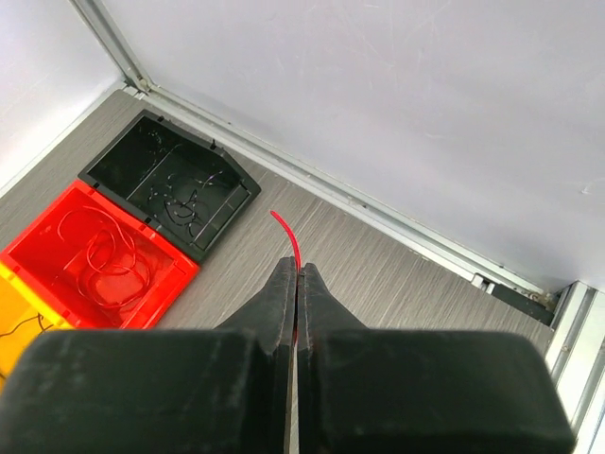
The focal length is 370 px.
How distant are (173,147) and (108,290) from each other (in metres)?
0.202

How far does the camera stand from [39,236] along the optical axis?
423 mm

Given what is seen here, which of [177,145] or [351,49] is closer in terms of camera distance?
[351,49]

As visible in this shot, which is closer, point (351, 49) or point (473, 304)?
point (351, 49)

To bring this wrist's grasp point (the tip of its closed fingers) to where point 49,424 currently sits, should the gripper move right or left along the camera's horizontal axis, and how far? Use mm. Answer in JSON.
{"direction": "left", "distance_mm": 18}

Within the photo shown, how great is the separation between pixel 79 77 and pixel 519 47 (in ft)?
2.019

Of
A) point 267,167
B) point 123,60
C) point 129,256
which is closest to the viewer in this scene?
point 129,256

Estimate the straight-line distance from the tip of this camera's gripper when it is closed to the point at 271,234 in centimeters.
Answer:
31.3

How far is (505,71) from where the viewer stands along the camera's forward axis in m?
0.248

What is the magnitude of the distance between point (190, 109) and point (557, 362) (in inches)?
23.31

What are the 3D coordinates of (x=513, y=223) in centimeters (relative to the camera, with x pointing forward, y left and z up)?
(37.2, -21.2, 0.3)

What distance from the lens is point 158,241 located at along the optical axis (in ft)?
1.288

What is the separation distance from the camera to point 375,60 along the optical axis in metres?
0.307

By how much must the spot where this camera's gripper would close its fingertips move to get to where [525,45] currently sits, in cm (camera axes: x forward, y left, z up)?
(7.7, -14.0, 13.0)

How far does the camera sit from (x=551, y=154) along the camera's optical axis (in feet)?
0.917

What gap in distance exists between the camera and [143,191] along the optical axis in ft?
1.673

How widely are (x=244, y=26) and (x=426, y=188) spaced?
0.256 metres

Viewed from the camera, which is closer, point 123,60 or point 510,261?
point 510,261

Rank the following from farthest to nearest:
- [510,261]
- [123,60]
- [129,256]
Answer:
1. [123,60]
2. [129,256]
3. [510,261]

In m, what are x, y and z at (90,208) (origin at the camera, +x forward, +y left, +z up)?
(0.445, 0.259, 0.022)

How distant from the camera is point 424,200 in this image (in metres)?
0.430

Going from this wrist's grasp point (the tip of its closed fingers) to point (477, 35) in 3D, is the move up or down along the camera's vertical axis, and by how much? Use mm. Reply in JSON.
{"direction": "up", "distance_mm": 142}

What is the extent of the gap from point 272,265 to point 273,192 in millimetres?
100

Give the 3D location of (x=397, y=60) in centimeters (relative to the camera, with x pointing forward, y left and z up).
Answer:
(29.4, -7.5, 13.3)

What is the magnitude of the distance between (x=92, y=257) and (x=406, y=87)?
42.4 centimetres

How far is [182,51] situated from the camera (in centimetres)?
48.7

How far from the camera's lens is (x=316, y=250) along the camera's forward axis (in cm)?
44.4
